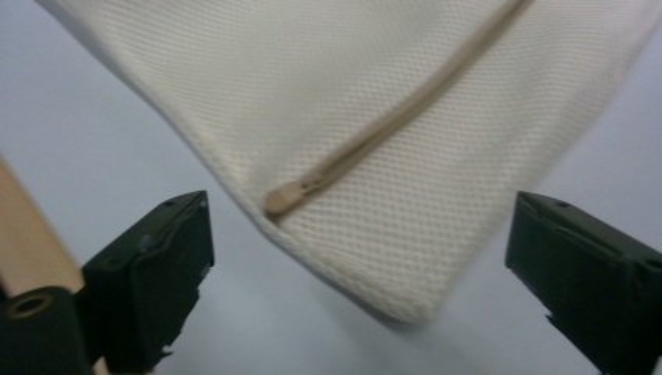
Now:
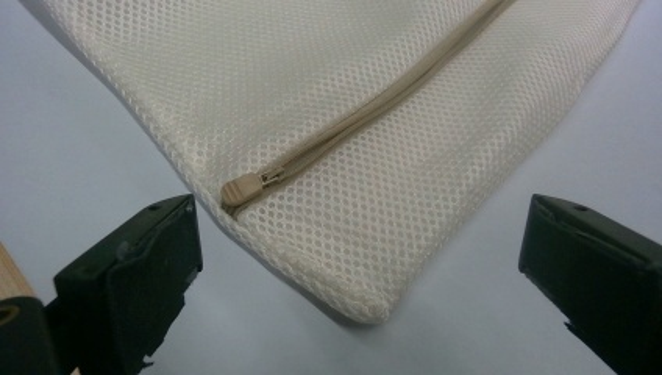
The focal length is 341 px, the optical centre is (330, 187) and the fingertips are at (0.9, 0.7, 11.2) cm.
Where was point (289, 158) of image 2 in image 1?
[327, 165]
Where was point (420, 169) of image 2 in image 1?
[456, 169]
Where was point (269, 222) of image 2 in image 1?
[311, 228]
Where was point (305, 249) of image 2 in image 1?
[347, 252]
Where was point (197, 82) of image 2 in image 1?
[233, 97]
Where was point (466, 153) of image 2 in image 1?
[501, 150]
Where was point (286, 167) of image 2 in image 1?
[325, 175]
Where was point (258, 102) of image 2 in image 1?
[292, 112]
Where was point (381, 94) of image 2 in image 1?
[412, 97]
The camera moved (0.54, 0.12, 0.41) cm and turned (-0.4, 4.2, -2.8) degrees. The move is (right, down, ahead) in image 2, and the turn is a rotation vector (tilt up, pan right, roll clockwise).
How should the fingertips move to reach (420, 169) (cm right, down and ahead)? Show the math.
In image 1: (456, 169)
Lens distortion: small
Corrected for the turn = (456, 169) rotated by (0.4, -4.2, 2.8) degrees = (429, 173)
Disparity in x = 429 − 420 = 9 px, too small to triangulate
Depth ≈ 16.0 cm
Right of the camera = (x − centre x) × depth ÷ focal length = (420 − 330) × 16.0 ÷ 341 = 4.2 cm
Down from the camera = (y − centre y) × depth ÷ focal length = (169 − 187) × 16.0 ÷ 341 = -0.8 cm
Offset = (right, down, depth) − fingertips = (4.2, -0.8, 16.0) − (0.9, 0.7, 11.2) = (3.3, -1.5, 4.8) cm
Would the fingertips close on that exact spot? no
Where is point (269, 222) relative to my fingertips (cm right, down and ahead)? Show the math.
In image 1: (311, 228)
Lens distortion: small
Corrected for the turn = (311, 228) rotated by (0.4, -4.2, 2.8) degrees = (284, 224)
Disparity in x = 284 − 269 = 15 px
Pixels from centre = 284 − 330 = -46 px
Depth = (focal length × move right − pixels from centre × move ahead) ÷ disparity = (341 × 0.54 − (-46) × 0.41) ÷ 15 = (184.14 − (-18.86)) ÷ 15 = 203 ÷ 15 = 13.5 cm
Right of the camera = (x − centre x) × depth ÷ focal length = (269 − 330) × 13.5 ÷ 341 = -2.4 cm
Down from the camera = (y − centre y) × depth ÷ focal length = (222 − 187) × 13.5 ÷ 341 = 1.4 cm
Offset = (right, down, depth) − fingertips = (-2.4, 1.4, 13.5) − (0.9, 0.7, 11.2) = (-3.3, 0.7, 2.3) cm
Would the fingertips close on that exact spot? no
